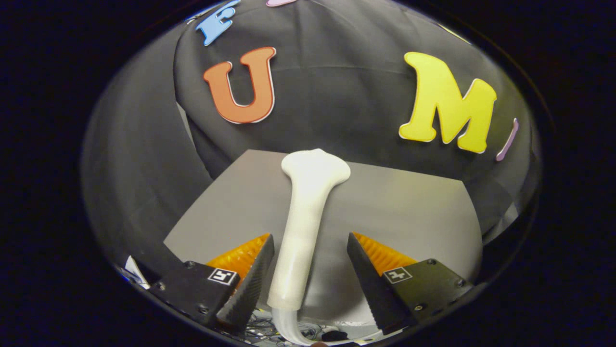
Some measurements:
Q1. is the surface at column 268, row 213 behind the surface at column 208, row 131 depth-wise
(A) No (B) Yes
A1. A

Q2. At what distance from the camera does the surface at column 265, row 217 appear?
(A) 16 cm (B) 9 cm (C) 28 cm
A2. A

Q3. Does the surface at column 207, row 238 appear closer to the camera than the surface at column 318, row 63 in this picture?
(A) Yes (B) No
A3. A

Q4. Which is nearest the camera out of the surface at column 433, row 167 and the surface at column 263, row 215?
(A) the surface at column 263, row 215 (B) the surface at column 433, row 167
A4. A

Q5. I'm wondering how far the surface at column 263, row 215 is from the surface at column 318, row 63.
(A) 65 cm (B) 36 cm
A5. B

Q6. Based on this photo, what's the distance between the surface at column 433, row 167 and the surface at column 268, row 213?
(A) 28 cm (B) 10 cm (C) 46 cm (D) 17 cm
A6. C

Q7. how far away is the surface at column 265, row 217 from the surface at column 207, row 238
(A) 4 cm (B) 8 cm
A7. B

